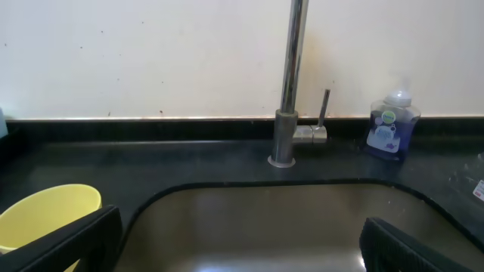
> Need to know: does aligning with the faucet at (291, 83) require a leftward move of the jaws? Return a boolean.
false
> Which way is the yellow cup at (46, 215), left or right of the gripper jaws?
left
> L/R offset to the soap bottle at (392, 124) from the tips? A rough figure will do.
right by 0.23 m
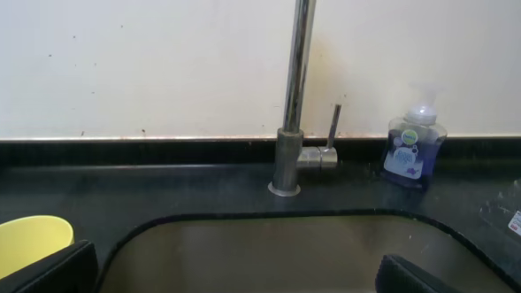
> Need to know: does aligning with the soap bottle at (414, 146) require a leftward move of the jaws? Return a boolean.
false
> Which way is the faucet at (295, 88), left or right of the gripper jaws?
right
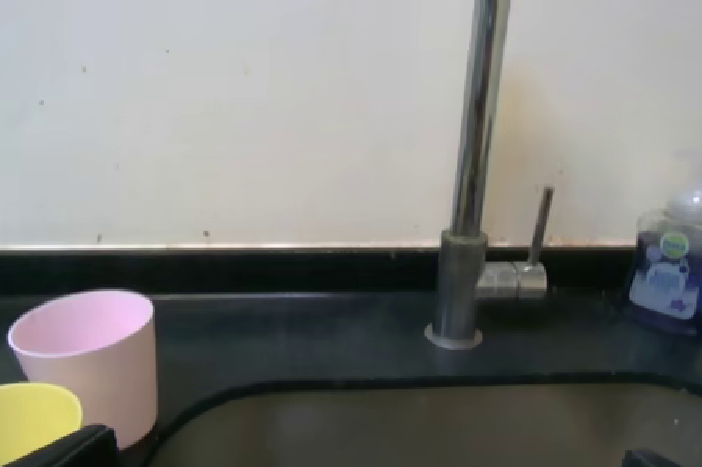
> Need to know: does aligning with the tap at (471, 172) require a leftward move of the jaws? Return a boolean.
false
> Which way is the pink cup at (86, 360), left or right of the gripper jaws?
left
